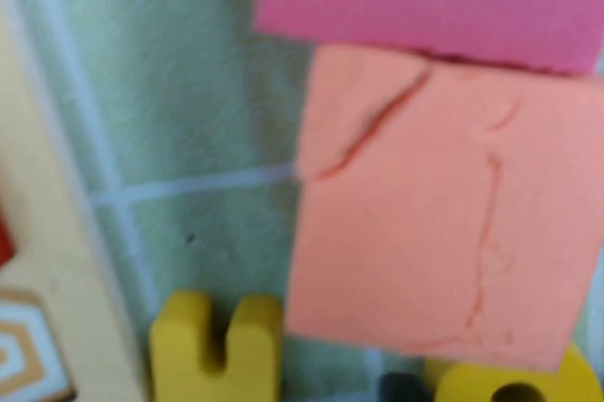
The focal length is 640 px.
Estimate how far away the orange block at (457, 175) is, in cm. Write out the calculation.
Physical span ~ 3.6 cm
Edges: (433, 355), (472, 66)
Span in the image = sqrt((472 - 433)**2 + (355 - 66)**2) = 292 px
Distance from the camera = focal length * physical span / span in the image = 640 * 3.6 / 292 = 7.9 cm
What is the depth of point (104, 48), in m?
0.11
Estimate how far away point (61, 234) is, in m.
0.11
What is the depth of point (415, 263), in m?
0.08
